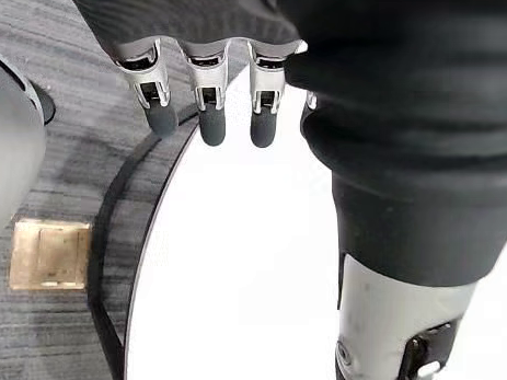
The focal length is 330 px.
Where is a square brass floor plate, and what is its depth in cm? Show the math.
Pixel: (49, 249)
Edges: (47, 289), (52, 222)
Apparent size = sqrt((52 - 47)^2 + (289 - 222)^2) = 67 px
Actual size: about 10.8 cm
Depth = focal length * actual size / apparent size = 330 * 10.8 / 67 = 53.2 cm
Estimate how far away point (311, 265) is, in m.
0.32
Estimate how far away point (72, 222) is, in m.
0.54
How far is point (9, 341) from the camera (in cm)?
50.8
